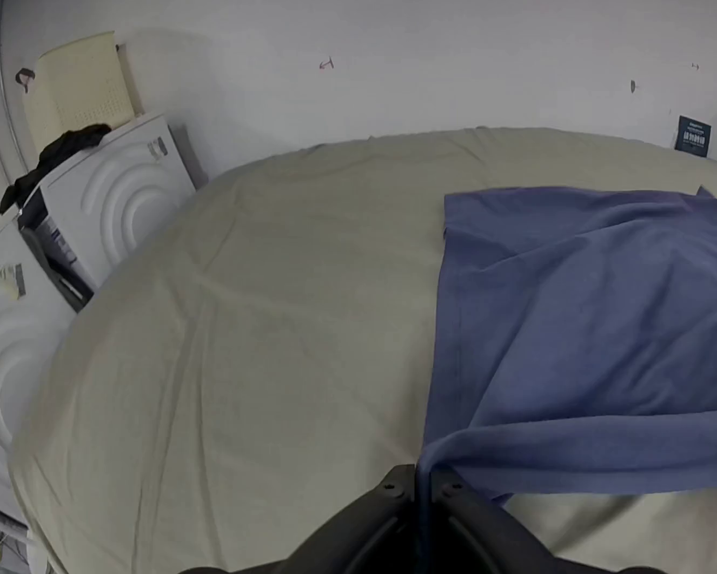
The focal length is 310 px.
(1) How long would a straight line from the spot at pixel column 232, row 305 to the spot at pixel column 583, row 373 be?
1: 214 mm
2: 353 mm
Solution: 2
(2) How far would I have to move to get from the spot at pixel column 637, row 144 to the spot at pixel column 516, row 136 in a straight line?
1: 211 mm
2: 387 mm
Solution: 2
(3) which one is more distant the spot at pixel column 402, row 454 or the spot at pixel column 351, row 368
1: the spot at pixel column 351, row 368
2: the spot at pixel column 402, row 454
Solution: 1
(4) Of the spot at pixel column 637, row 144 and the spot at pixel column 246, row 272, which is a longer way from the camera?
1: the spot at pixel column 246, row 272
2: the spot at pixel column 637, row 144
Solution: 2
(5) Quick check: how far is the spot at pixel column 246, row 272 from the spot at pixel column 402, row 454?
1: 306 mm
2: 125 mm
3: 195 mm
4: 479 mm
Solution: 1
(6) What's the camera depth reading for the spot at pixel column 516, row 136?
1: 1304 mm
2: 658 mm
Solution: 2
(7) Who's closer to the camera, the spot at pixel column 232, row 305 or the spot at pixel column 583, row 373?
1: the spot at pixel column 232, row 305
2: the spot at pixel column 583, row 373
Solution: 2
